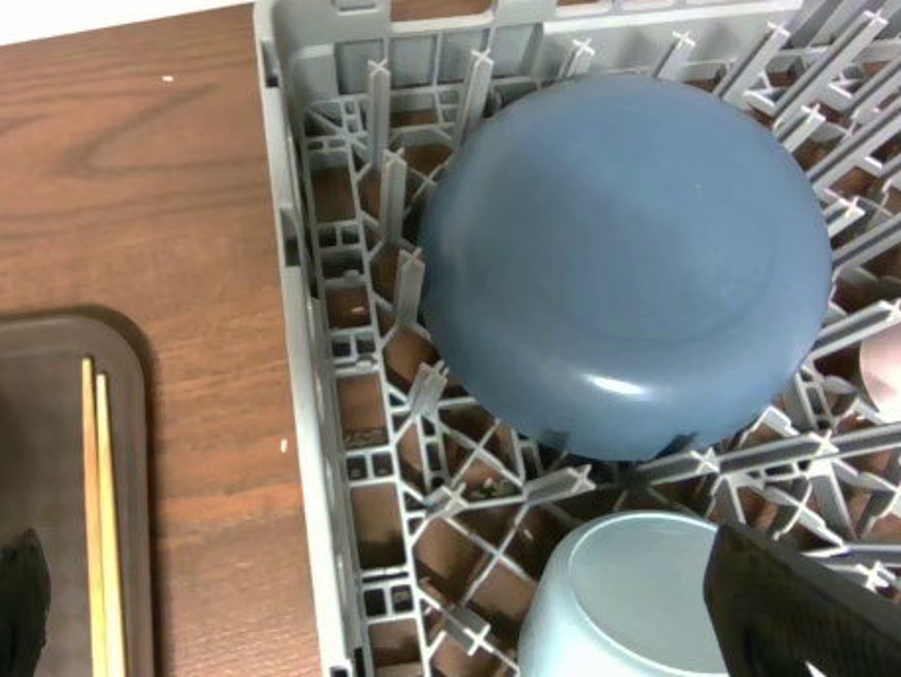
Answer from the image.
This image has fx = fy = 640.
The straight-line distance between the gripper tips and the dark blue bowl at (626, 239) is 9.1 inches.
